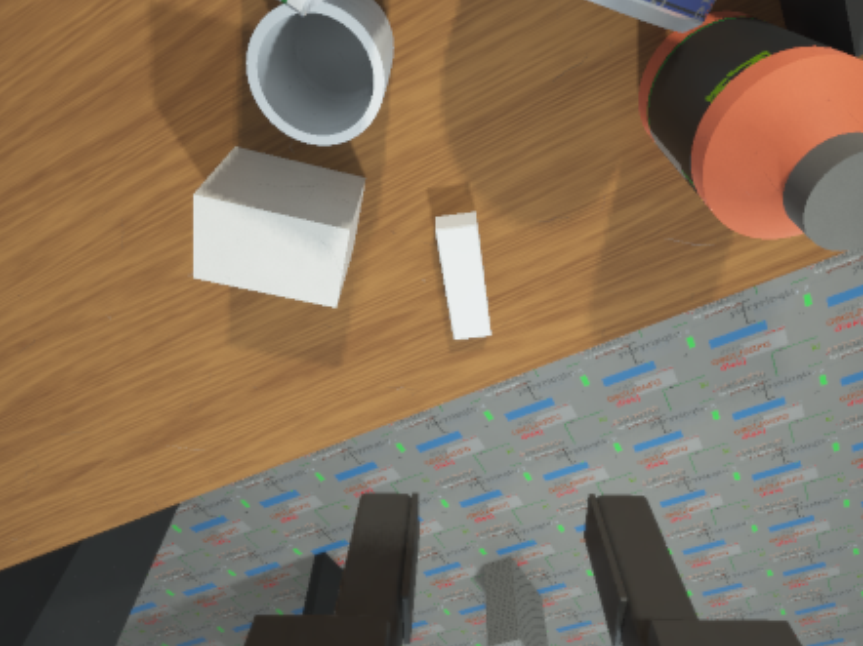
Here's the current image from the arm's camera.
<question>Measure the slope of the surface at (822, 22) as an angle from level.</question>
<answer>About 90°</answer>
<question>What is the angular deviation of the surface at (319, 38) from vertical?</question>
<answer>About 90°</answer>
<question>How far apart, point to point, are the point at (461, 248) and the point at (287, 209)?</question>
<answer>About 0.087 metres</answer>
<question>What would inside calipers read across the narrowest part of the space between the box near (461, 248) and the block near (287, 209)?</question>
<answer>About 0.037 metres</answer>
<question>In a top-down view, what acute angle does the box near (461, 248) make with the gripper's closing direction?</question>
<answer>About 82°</answer>
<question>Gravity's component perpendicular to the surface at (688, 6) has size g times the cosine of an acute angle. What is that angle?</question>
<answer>About 39°</answer>
